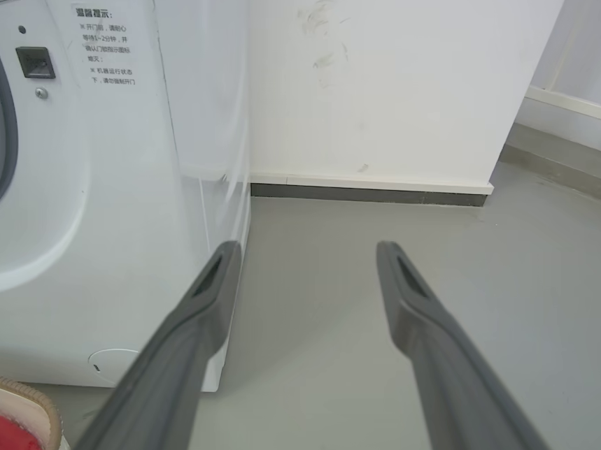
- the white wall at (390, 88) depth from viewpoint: 32.8 in
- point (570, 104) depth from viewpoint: 49.8 in
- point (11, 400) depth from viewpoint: 15.5 in
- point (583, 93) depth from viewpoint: 48.3 in
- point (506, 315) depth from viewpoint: 27.4 in
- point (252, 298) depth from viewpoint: 27.8 in
